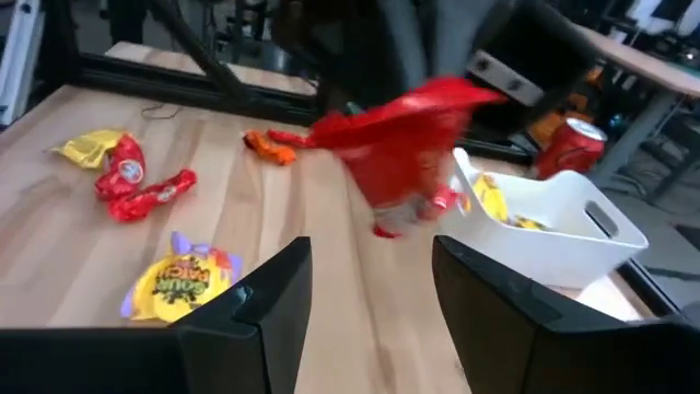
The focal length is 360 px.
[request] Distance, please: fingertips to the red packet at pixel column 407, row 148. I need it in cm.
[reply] Around 3.7 centimetres
